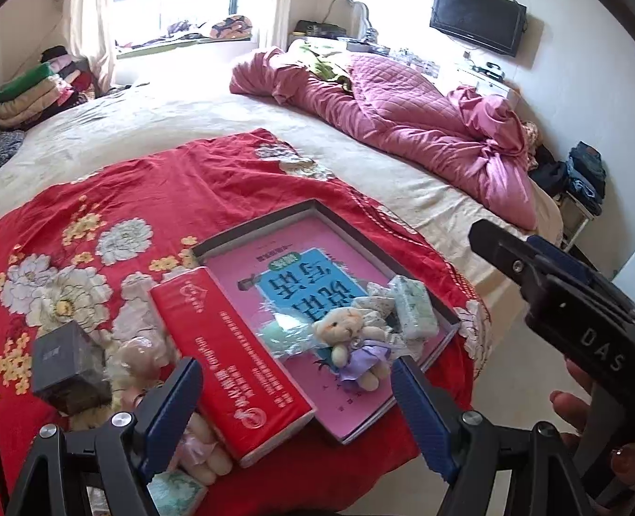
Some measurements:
Relative to the camera, is the red book near (228, 358) nearer than the shallow dark tray near (337, 222)? (yes/no)
=> Yes.
How much extra depth does the spot at (130, 169) have over the dark small box near (65, 367) in centimeters? No need to be exact. Leave out the unit.
=> 35
What's the range from the camera to the wrapped pale green ball near (279, 332) in centimeters? No need to be exact. Leave out the unit.
=> 28
Would the purple dress near (365, 360) be more than 40 cm from the camera in this shot? (yes/no)
=> No.
Of the spot at (341, 381) and the red floral cloth near (163, 200), which has the smaller depth?
=> spot at (341, 381)
Which object lies further away from the lens, the spot at (254, 267) or the crumpled pink quilt near (418, 116)?
=> crumpled pink quilt near (418, 116)
